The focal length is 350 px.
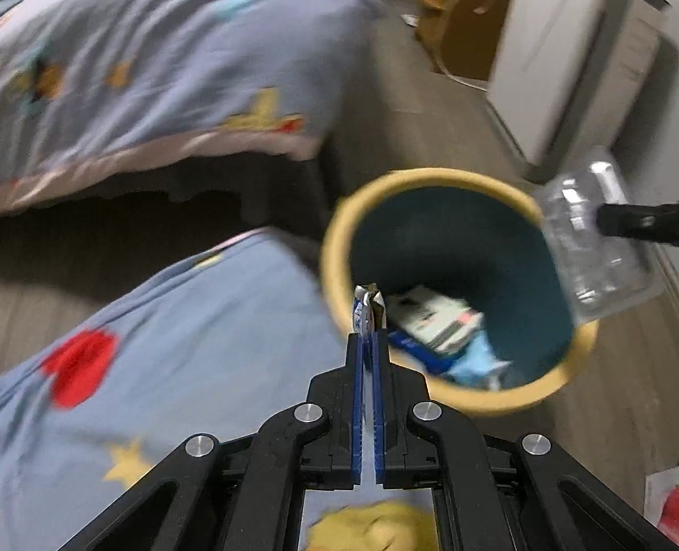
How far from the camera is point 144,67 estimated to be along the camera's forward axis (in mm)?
303

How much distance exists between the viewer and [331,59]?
0.265 m

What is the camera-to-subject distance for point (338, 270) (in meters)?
0.281

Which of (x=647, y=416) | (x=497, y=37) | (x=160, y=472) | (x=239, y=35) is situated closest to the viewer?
(x=160, y=472)

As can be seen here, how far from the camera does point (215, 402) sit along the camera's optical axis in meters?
0.245

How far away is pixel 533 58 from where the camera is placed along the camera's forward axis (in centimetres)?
64.6

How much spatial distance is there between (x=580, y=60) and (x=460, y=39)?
66.5cm

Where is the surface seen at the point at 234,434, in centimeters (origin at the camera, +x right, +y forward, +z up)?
(-7.9, 23.2, -11.7)

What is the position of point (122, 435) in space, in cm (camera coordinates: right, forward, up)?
(-17.6, 22.0, -12.9)

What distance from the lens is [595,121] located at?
2.007ft

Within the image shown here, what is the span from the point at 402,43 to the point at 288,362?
5.322 feet

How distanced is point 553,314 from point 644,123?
73.4 cm

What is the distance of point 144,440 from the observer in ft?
0.724

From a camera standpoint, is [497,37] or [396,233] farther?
[497,37]

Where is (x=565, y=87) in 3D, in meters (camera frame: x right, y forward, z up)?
(0.486, 0.564, 0.408)

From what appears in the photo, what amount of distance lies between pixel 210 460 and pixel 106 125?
0.443 m

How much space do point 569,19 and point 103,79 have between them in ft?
2.805

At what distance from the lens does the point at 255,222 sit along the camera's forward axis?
0.493m

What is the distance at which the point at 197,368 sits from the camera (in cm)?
25.9

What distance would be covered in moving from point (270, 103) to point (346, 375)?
0.245 m

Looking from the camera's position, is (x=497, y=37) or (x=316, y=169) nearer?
(x=316, y=169)

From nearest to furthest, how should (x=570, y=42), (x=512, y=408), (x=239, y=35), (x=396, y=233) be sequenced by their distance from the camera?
(x=512, y=408)
(x=239, y=35)
(x=396, y=233)
(x=570, y=42)

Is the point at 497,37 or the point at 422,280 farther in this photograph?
the point at 497,37
